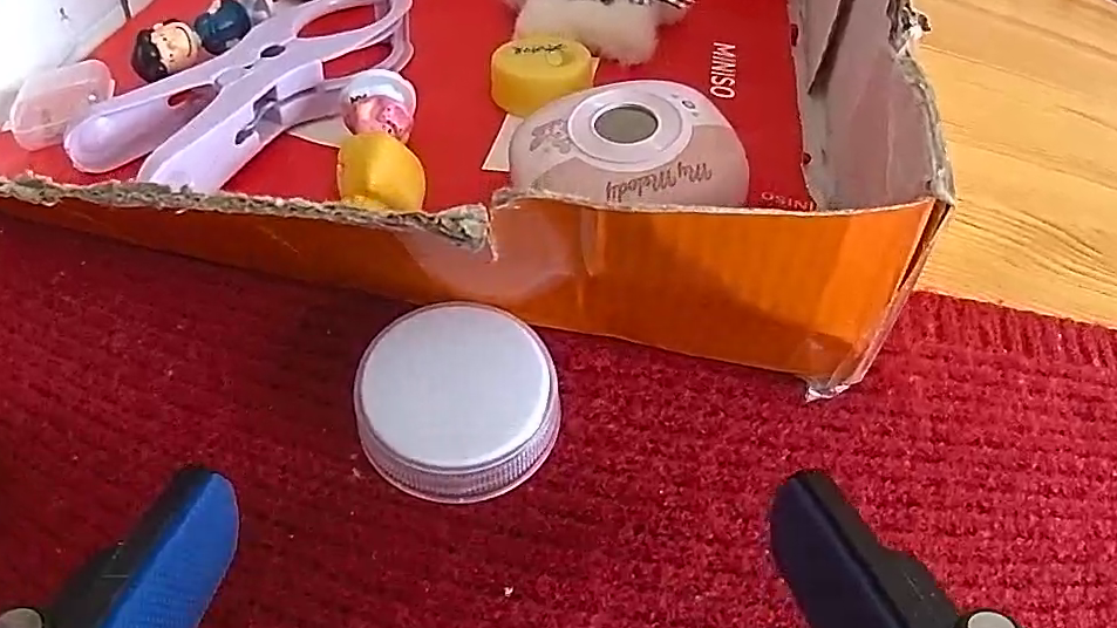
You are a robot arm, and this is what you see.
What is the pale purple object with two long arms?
It looks like a large plastic clip or peg.
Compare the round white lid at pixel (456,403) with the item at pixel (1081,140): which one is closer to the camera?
The closer one is the round white lid.
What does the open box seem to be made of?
It seems to be made of corrugated cardboard.
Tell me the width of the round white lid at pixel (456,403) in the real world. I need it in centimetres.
Looks like 3.8 cm.
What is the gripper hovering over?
It is over a red, woven, textured mat or rug.
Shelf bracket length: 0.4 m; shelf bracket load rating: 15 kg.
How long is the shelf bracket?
0.4 m
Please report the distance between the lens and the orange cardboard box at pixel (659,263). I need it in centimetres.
Depth: 11.1 cm.
